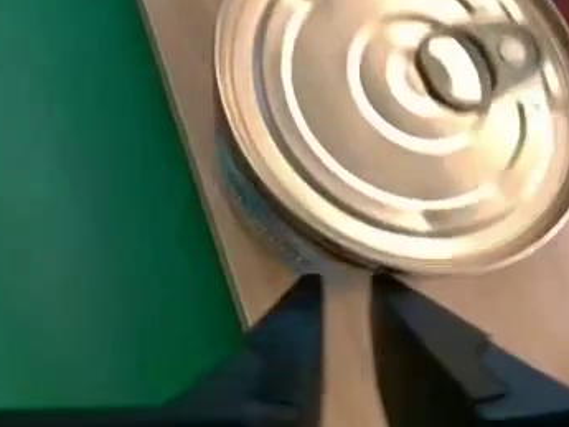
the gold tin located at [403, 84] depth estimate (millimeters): 104
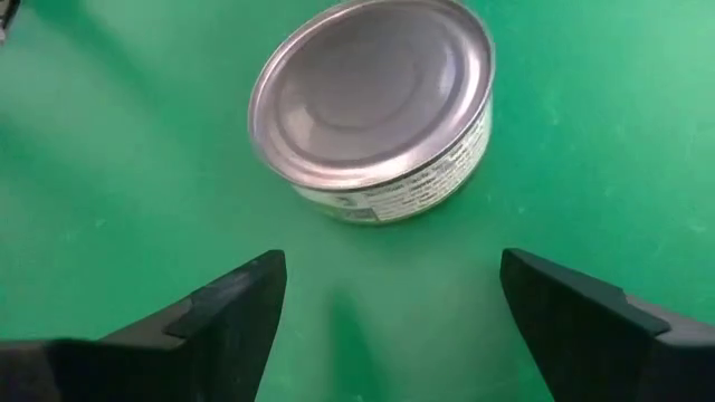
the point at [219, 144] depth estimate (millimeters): 177
